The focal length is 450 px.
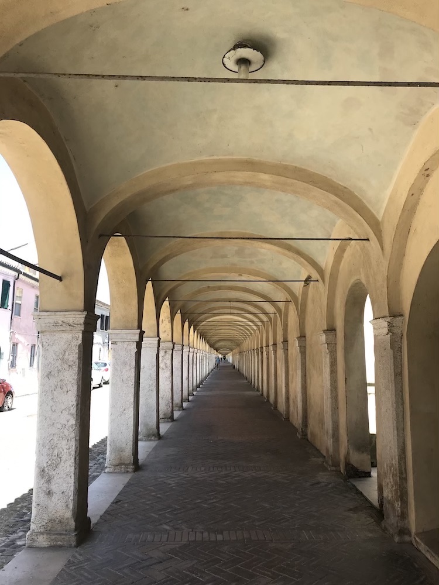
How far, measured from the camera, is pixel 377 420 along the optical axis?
6.83 metres

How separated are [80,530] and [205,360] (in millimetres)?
36339

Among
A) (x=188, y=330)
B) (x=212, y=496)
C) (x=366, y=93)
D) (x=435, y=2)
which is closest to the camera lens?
(x=435, y=2)

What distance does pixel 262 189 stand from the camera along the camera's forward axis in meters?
8.20

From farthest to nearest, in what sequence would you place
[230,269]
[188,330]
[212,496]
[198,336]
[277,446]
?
[198,336], [188,330], [230,269], [277,446], [212,496]

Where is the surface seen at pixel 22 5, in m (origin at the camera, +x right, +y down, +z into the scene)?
(-1.34, -1.96, 3.10)

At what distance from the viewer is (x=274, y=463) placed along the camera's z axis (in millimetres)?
9719

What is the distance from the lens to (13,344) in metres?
27.0

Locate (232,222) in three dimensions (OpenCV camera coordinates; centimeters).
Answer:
(28, -147, 955)

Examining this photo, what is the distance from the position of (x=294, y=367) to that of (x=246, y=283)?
4011 mm

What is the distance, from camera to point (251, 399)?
22.8 meters

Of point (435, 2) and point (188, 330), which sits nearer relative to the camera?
point (435, 2)

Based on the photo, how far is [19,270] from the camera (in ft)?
86.0

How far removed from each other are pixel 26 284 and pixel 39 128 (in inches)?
1030

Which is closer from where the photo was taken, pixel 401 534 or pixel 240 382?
pixel 401 534

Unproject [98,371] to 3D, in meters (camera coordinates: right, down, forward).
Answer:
(-8.53, 5.53, 31.92)

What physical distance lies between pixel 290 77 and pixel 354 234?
3.72 metres

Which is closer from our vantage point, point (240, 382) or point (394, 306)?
point (394, 306)

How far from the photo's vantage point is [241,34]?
416cm

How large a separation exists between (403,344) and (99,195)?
4575mm

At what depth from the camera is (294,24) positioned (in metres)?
4.04

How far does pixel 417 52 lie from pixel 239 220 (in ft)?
18.3

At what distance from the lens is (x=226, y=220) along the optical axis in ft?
31.0
